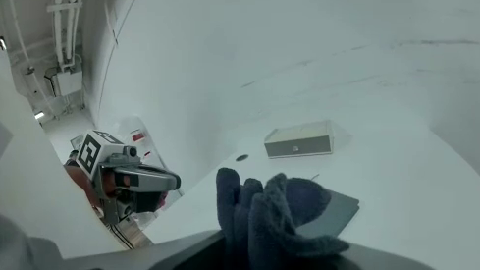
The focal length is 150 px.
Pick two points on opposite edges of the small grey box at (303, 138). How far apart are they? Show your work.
Physical size: about 24.3 cm
Opposite edges: (264, 142), (331, 136)
Apparent size = sqrt((331 - 264)^2 + (142 - 136)^2) = 67 px
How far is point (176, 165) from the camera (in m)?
1.334
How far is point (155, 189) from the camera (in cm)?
20.8
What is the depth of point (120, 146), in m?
0.215
